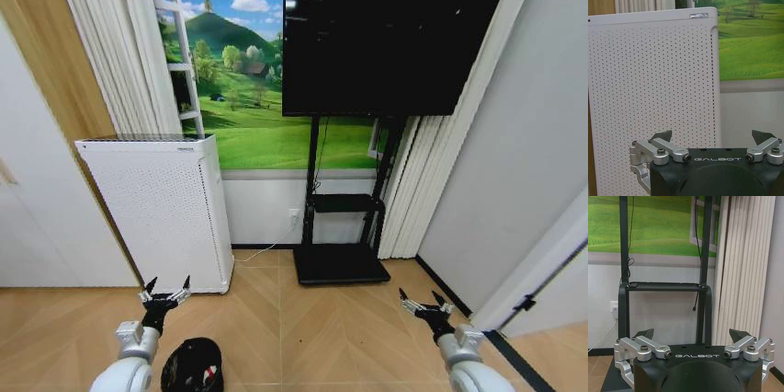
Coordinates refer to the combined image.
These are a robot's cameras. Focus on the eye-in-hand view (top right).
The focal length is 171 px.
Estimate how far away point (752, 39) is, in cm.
115.3
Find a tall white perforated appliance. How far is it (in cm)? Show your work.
Location: (651, 96)
Edge pixels: (590, 107), (719, 98)
Size in pixels = √((719 - 590)² + (107 - 98)²) = 129 px
Physical size ≈ 55.2 cm
Distance = focal length × physical size / size in pixels = 171 × 55.2 / 129 = 73.2 cm
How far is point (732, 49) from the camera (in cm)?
117.1
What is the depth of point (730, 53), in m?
1.175
